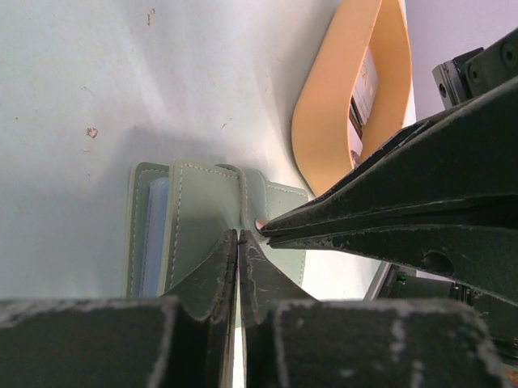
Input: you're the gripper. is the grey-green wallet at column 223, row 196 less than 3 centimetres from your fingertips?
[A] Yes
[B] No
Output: [A] Yes
